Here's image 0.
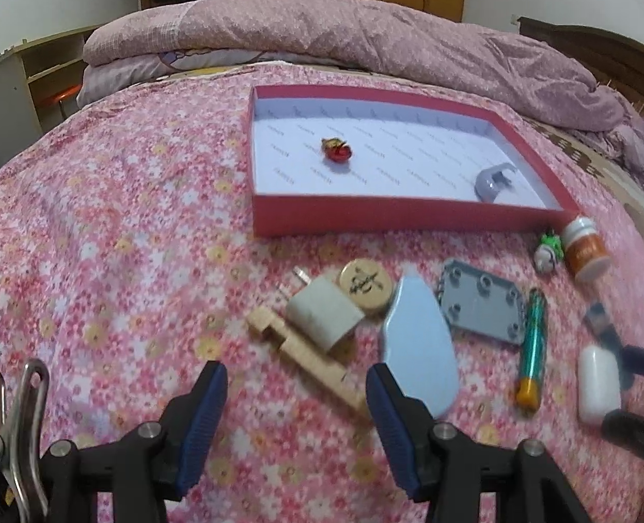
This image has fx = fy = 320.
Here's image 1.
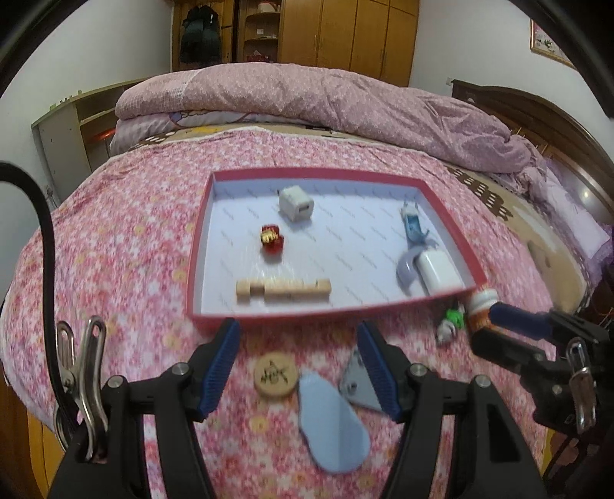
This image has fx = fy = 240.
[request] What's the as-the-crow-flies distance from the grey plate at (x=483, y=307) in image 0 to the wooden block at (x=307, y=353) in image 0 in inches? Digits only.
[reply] 4.4
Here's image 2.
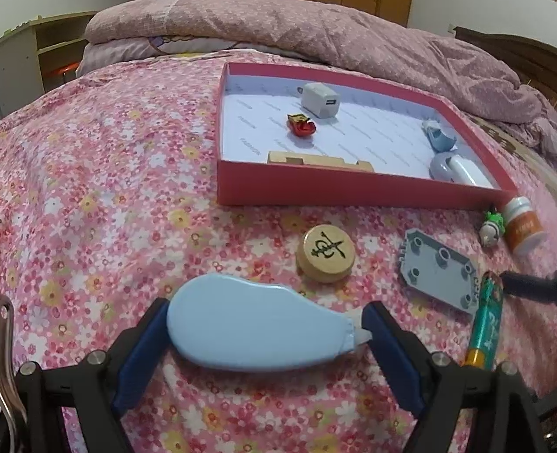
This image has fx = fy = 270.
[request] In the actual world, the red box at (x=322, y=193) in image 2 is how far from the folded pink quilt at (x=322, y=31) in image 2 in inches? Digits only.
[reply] 26.9
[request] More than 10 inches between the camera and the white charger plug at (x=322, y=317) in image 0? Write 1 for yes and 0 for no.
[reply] 0
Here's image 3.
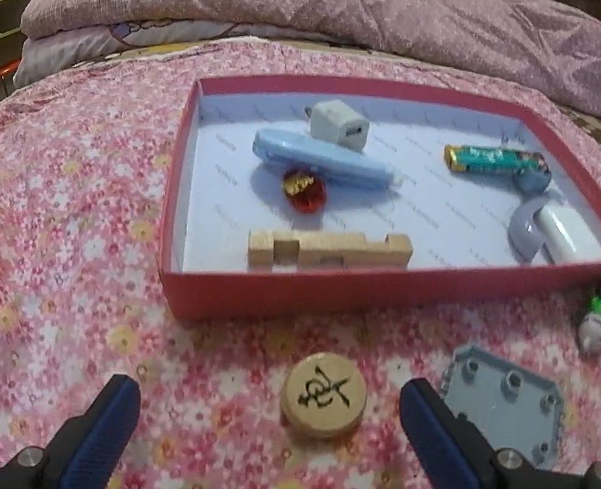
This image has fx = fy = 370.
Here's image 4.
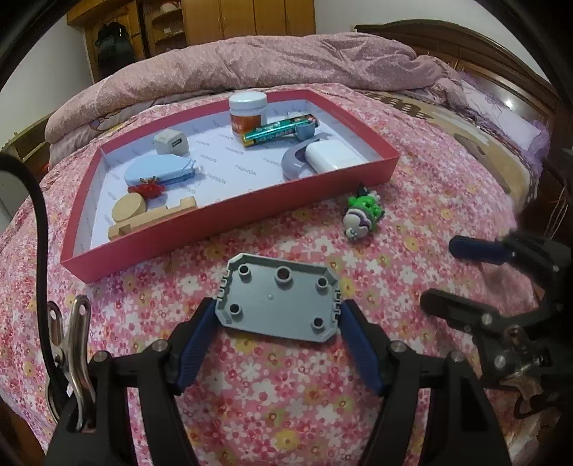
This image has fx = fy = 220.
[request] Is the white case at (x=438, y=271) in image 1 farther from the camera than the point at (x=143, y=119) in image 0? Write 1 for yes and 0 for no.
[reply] 0
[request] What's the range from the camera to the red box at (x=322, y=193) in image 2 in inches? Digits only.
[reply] 6.2
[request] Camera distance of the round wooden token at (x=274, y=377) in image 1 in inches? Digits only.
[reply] 5.7
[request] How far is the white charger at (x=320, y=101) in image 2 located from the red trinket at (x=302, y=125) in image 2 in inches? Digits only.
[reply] 1.6
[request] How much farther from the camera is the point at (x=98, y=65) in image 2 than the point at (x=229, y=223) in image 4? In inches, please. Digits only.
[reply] 16.1
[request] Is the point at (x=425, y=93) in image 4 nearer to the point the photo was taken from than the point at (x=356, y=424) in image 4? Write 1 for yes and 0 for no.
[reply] 0
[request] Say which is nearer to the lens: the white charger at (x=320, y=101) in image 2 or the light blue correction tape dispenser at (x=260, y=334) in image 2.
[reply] light blue correction tape dispenser
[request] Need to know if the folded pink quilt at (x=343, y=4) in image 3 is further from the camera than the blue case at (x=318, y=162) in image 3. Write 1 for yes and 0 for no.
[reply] 1
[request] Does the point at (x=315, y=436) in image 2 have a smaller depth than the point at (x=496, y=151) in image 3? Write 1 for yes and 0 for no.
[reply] 1
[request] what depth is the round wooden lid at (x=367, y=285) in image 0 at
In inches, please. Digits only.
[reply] 6.5
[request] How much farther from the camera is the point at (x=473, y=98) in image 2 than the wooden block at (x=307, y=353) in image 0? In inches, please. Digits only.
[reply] 17.3
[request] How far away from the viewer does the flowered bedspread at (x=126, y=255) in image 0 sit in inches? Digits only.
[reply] 6.4
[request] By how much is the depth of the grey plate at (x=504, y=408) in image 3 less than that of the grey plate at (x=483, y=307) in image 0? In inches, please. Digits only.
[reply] 1.7
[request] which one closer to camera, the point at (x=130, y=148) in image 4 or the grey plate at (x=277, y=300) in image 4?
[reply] grey plate at (x=277, y=300) in image 4
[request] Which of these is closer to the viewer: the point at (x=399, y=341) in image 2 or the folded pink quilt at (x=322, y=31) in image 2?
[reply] point at (x=399, y=341) in image 2
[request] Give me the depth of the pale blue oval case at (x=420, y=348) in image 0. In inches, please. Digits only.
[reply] 5.6
